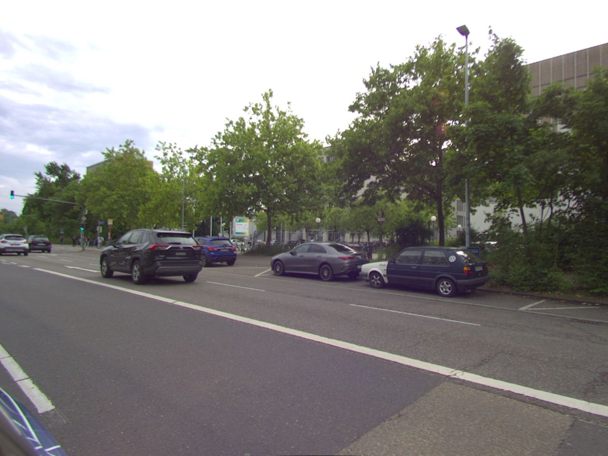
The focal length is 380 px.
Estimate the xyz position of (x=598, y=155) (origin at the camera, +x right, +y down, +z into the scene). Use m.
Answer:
(7.79, -1.87, 9.66)

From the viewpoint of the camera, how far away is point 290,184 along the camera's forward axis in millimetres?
26780

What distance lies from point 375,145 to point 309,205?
9746 mm

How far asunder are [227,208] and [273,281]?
16.6 meters

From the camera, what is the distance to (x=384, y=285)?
1222 centimetres

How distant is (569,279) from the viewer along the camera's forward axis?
10.4 metres

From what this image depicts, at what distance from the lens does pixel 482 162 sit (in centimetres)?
1131

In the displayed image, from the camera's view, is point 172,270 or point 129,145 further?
point 129,145

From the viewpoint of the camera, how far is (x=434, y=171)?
1726cm

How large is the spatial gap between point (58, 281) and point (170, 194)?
79.1ft

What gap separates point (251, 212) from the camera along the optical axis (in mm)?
32711

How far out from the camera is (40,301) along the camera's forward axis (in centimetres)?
882

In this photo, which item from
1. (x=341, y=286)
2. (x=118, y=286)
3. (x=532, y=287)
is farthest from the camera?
(x=341, y=286)

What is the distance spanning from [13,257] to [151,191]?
14786 millimetres

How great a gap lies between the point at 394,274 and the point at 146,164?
149 feet

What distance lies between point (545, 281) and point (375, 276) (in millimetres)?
4925

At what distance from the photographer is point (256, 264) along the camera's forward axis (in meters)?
25.1

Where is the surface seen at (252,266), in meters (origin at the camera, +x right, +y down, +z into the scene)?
(-3.12, 2.27, 23.37)

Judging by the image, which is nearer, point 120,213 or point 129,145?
point 120,213

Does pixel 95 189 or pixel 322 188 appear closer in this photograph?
pixel 322 188

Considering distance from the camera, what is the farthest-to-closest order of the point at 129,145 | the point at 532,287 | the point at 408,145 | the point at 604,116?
the point at 129,145
the point at 408,145
the point at 532,287
the point at 604,116

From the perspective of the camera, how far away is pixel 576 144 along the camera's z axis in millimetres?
10810

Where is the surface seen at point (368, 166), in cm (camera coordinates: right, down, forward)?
(312, -288, 1816)
